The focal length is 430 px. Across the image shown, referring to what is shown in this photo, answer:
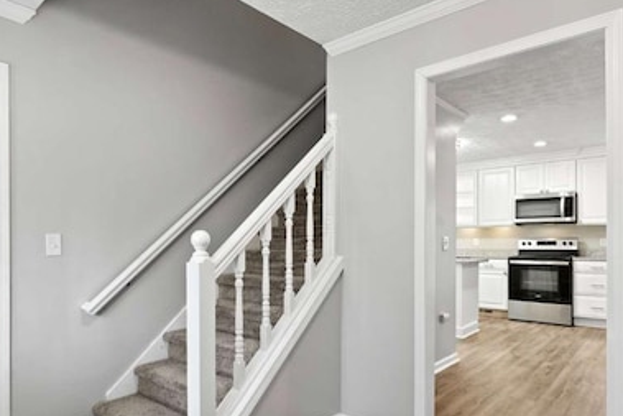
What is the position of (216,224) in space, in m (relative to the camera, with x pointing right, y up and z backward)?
(-0.74, -0.14, -3.24)

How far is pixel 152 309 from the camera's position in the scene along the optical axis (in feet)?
8.84

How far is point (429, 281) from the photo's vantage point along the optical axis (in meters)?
2.39

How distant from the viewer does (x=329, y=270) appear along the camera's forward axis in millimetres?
2589

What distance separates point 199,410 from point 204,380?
12 cm

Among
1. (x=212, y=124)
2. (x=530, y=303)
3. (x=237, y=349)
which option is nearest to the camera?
(x=237, y=349)

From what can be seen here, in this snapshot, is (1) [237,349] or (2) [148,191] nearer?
(1) [237,349]

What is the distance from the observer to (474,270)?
539cm

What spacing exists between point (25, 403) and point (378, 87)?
261cm

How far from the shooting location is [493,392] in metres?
3.33

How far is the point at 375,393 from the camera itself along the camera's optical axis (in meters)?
2.48

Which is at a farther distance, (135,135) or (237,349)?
(135,135)

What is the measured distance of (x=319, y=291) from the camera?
2.49 metres

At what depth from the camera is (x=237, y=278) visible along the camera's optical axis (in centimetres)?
204

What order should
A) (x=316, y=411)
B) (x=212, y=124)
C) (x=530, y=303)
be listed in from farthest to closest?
(x=530, y=303) → (x=212, y=124) → (x=316, y=411)

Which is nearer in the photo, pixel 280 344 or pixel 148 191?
pixel 280 344

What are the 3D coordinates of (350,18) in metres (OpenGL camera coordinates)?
(0.20, 1.04, -2.56)

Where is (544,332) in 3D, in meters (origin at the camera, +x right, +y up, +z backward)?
(2.84, -1.57, -5.52)

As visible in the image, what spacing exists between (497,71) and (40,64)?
3012mm

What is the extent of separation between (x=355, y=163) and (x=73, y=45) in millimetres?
1767

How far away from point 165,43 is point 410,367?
8.43 ft

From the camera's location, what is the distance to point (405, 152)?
250cm

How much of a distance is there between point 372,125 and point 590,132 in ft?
12.6
